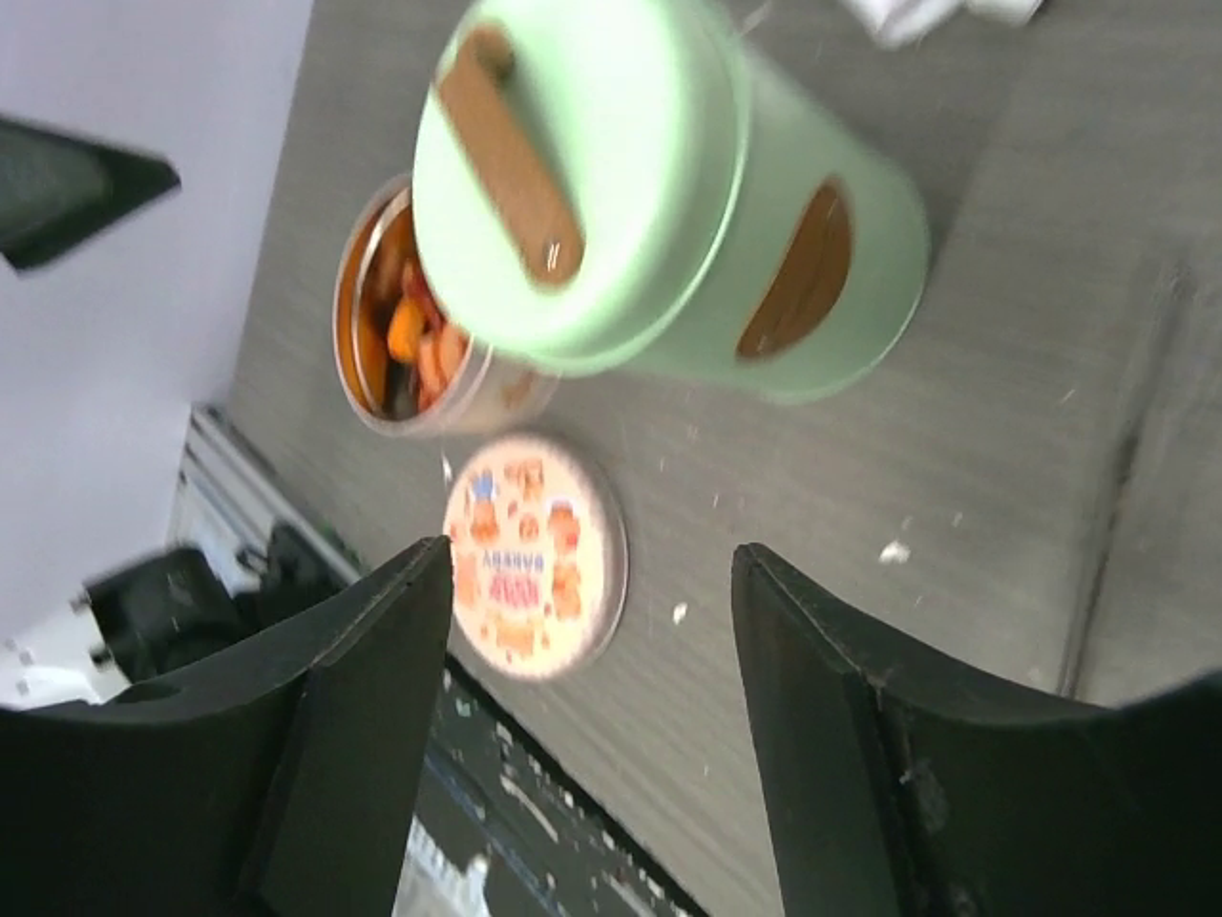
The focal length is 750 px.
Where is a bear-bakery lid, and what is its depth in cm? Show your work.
Pixel: (531, 516)
Endpoints: (524, 435), (552, 676)
Span in pixels = √((552 − 524)² + (676 − 435)²) = 243 px
Physical span ≈ 12.8 cm
Distance from the camera = focal length × physical span / span in pixels = 750 × 12.8 / 243 = 39.5 cm
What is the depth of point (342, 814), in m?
0.089
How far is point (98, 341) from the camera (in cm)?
64.7
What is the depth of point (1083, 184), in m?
0.250
